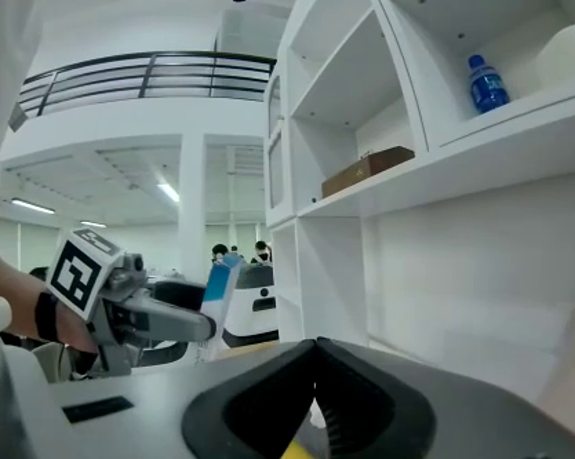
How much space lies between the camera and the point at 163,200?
4.07m

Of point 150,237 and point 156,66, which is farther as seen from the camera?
point 150,237

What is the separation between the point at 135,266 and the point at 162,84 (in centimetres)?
306.7

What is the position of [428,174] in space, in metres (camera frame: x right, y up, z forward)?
(0.186, 0.076, 0.234)

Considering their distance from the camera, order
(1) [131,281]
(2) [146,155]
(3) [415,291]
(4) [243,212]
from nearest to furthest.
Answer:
(1) [131,281]
(3) [415,291]
(2) [146,155]
(4) [243,212]

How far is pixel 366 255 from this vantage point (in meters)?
0.72

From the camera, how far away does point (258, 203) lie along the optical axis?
4014 millimetres

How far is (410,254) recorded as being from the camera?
0.53 meters

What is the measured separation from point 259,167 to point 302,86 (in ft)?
8.96

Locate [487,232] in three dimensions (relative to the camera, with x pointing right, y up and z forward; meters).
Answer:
(0.413, -0.005, 0.314)

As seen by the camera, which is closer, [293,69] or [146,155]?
[293,69]

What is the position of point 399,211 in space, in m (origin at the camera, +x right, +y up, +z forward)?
(0.338, 0.056, 0.572)

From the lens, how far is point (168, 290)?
0.27m

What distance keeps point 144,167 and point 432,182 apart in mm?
3880

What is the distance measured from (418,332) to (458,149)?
53.0 cm

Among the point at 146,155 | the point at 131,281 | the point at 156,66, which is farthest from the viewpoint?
the point at 146,155

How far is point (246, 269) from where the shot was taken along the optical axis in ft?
4.39

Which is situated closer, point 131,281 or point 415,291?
point 131,281

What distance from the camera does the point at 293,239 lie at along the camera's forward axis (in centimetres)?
85.1

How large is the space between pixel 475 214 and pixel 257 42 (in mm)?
4086

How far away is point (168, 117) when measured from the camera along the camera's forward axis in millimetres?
1979

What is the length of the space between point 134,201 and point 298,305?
15.273ft

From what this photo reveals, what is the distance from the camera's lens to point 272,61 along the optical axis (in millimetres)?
2574
